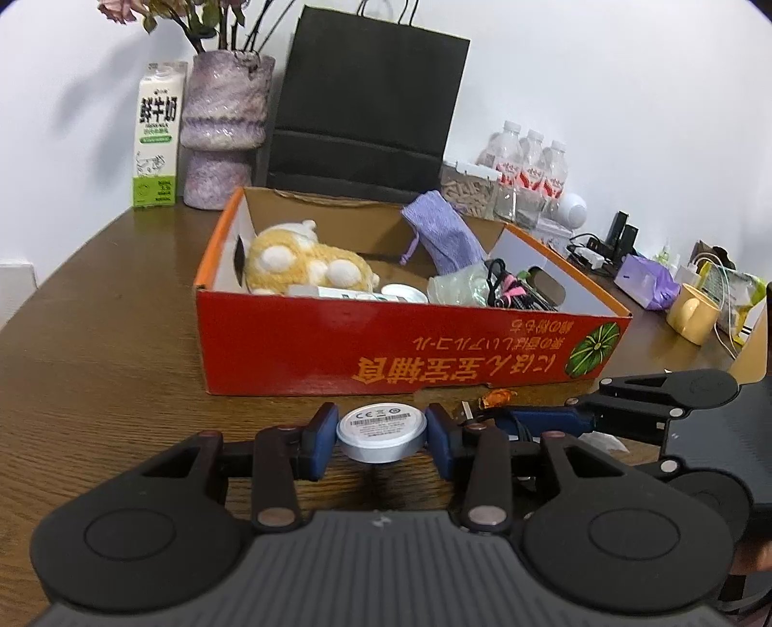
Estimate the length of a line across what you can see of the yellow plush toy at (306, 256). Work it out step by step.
True span ≈ 8.5 cm
Edges: (247, 258), (358, 255)
Span in pixels = √((358 - 247)² + (258 - 255)²) = 111 px
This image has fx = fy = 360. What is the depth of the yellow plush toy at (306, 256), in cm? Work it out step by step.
Depth = focal length × true span / span in pixels = 360 × 8.5 / 111 = 27.6 cm
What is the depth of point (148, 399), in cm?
17.9
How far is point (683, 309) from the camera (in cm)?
45.4
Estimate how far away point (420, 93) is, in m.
0.448
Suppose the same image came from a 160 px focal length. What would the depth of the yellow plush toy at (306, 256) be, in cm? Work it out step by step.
Depth = focal length × true span / span in pixels = 160 × 8.5 / 111 = 12.3 cm
